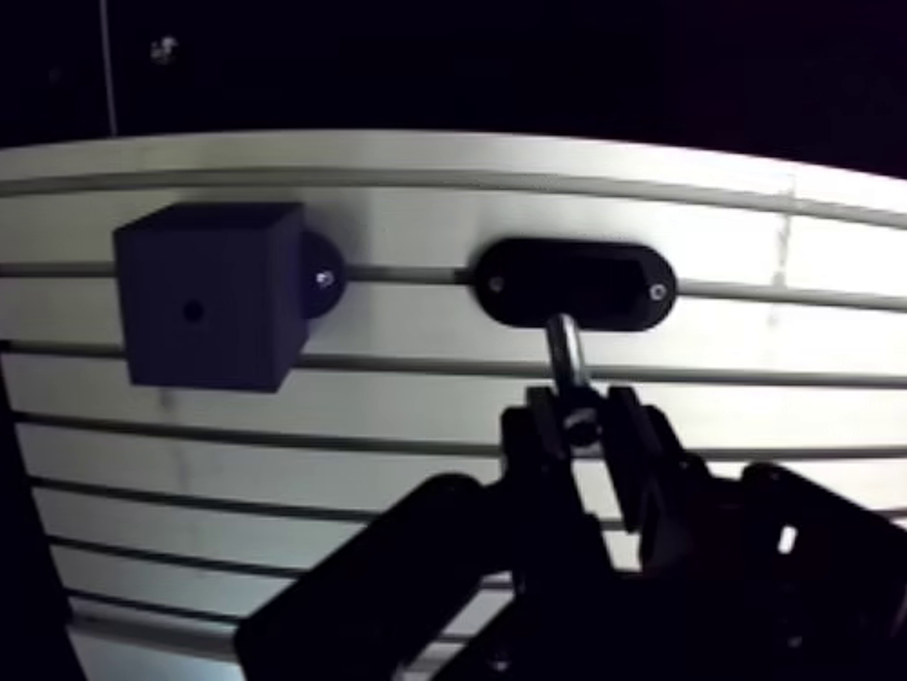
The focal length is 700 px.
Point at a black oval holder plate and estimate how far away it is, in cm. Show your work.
Location: (540, 278)
Edges: (473, 280), (676, 288)
Size in the image = √((676 - 473)² + (288 - 280)²) = 203 px
Actual size ≈ 10.4 cm
Depth = focal length · actual size / size in the image = 700 · 10.4 / 203 = 35.9 cm
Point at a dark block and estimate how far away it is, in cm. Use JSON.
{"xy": [207, 254], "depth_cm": 28.0}
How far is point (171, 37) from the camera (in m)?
0.315
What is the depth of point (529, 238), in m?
0.347
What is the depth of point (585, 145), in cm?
33.0
